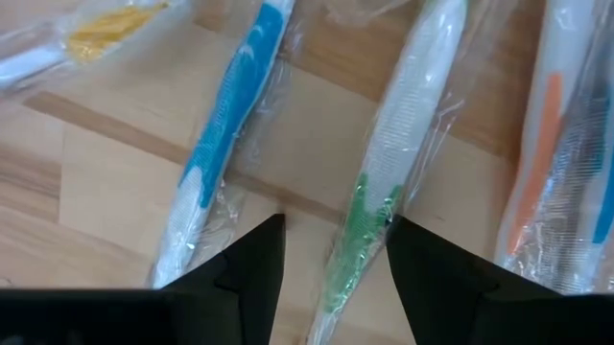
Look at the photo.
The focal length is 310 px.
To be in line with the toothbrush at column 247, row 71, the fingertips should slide 0.03 meters to the left.
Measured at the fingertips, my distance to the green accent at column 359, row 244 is 0.01 meters.
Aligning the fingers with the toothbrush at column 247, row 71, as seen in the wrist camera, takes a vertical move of 0.05 meters up.
